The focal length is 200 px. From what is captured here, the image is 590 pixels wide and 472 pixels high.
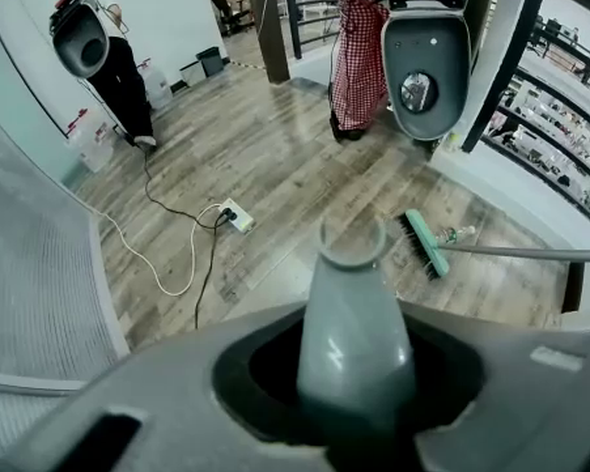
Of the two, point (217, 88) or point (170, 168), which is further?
point (217, 88)

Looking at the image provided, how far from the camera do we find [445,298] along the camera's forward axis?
599 mm

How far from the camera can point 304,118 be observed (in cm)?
114.9

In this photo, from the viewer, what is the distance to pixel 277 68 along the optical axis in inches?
51.33

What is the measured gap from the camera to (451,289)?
1.975ft

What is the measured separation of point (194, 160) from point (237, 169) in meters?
0.380

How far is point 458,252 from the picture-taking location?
64.1cm

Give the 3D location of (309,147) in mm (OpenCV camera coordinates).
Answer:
(69, -495, 1029)

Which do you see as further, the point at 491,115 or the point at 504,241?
the point at 504,241

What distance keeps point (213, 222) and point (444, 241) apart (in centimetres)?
104.0

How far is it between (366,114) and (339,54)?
13.08 inches

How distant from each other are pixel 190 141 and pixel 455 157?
1.699 m

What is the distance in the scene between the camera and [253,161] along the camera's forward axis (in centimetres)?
107.2

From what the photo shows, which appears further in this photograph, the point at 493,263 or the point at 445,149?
the point at 445,149

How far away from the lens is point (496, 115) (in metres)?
0.470

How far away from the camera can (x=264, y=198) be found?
0.950 meters

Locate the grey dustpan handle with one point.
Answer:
(353, 318)

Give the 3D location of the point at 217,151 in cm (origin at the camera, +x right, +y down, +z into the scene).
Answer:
(-51.1, -52.6, 118.5)
